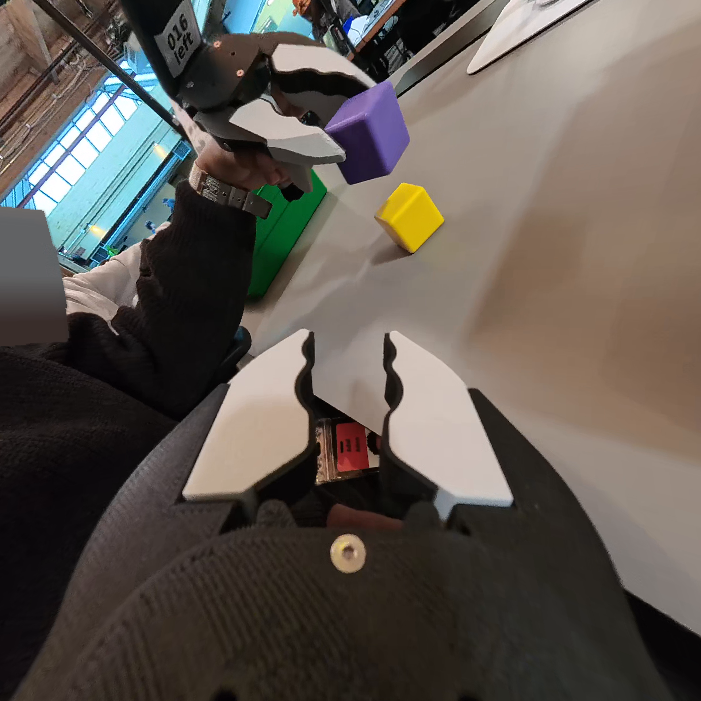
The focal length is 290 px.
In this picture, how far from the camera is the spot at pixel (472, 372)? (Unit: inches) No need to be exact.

7 inches

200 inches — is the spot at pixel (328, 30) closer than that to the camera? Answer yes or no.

Yes

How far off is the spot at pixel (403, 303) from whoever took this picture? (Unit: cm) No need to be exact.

26 centimeters

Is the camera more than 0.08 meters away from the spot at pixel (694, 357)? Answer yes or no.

Yes

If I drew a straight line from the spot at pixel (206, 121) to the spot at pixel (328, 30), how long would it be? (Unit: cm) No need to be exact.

235 centimeters

